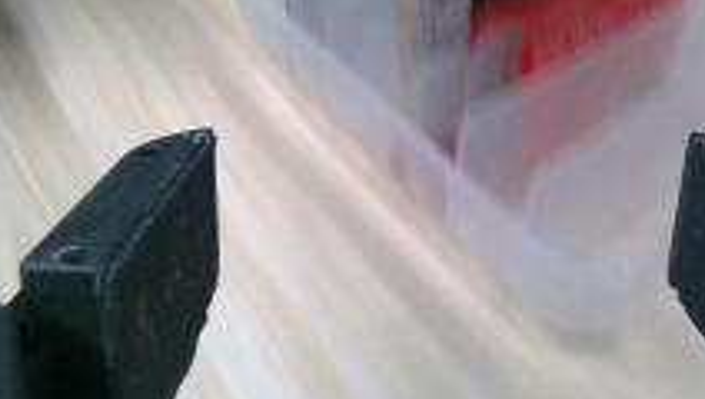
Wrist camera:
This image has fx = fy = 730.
[request] From where this photo was taken, how far away is pixel (696, 121)?
[reply] 27.7 cm.
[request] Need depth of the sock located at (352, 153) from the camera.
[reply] No sock in view, so I can't say.
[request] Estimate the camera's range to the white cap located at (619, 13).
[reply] I don't see the white cap anywhere in the frame.
[request] Where in the image can you see the bin?
[reply] (603, 237)
